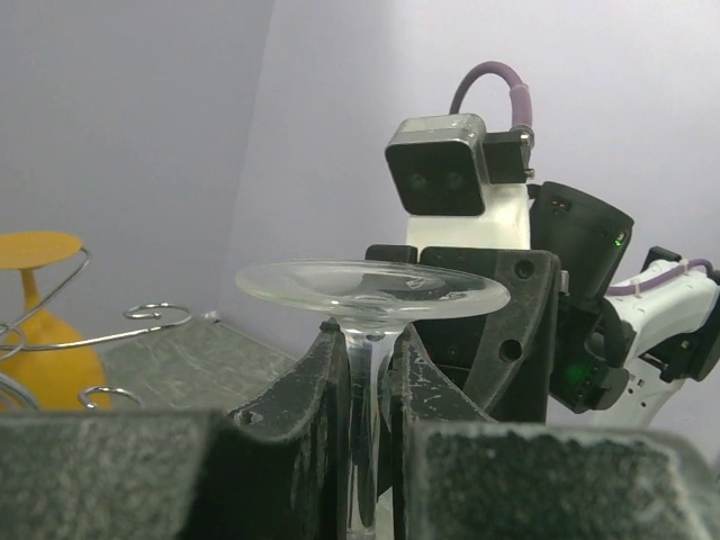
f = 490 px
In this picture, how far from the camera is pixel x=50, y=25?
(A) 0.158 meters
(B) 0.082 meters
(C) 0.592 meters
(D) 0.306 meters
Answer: C
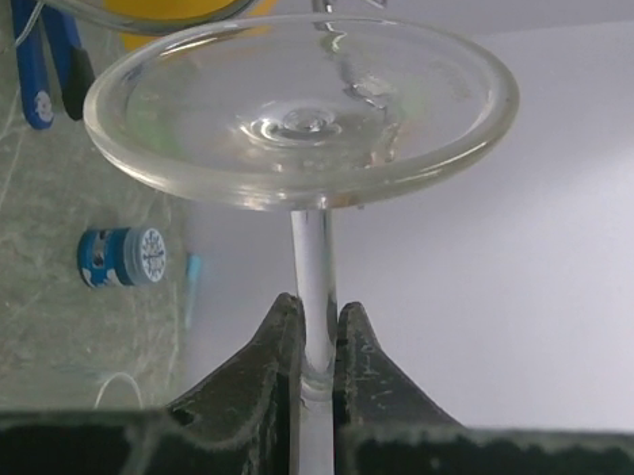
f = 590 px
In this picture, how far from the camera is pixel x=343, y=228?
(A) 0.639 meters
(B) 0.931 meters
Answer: B
